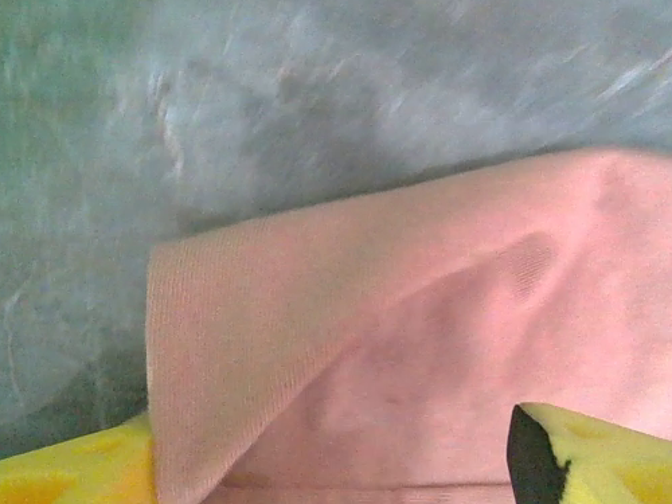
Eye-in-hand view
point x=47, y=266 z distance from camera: 116mm.
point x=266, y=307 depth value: 111mm.
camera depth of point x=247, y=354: 109mm.
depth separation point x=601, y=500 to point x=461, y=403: 62mm.
